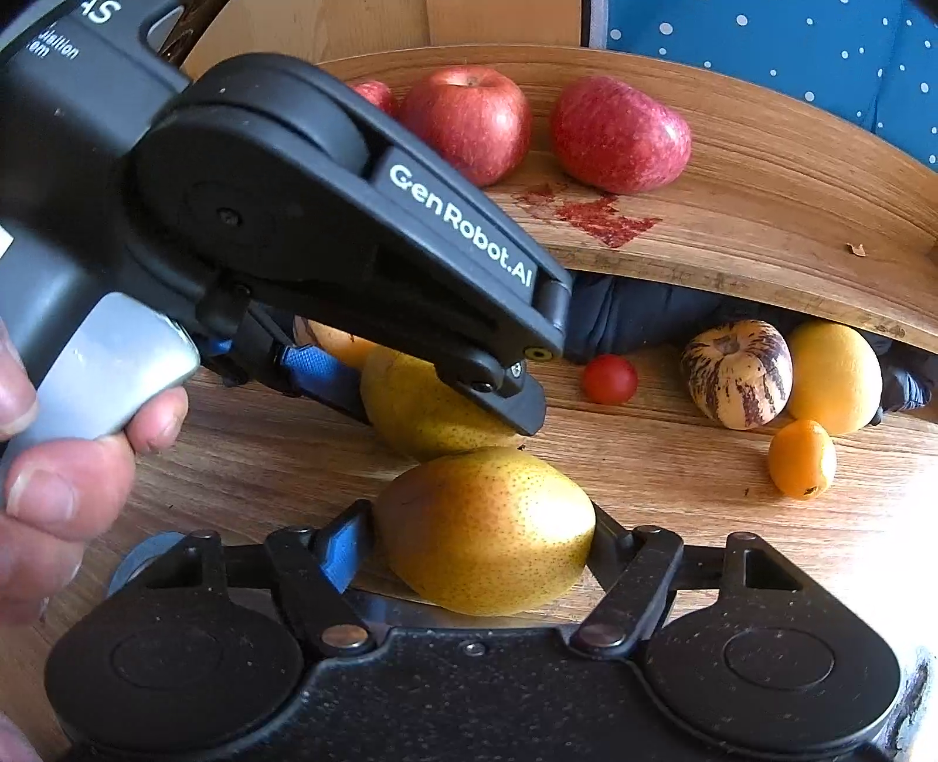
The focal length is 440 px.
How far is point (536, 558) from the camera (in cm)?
11.2
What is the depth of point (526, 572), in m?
0.112
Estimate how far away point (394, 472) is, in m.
0.178
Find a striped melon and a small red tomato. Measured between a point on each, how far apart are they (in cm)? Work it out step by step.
Striped melon: pixel (737, 366), depth ≈ 15.3 cm
Small red tomato: pixel (610, 379), depth ≈ 18.4 cm
Offset in the image plane ≈ 4.7 cm
Depth offset = 18.4 - 15.3 = 3.1 cm
Total distance = √(offset in the image plane² + depth offset²) = √(4.7² + 3.1²) = 5.6 cm
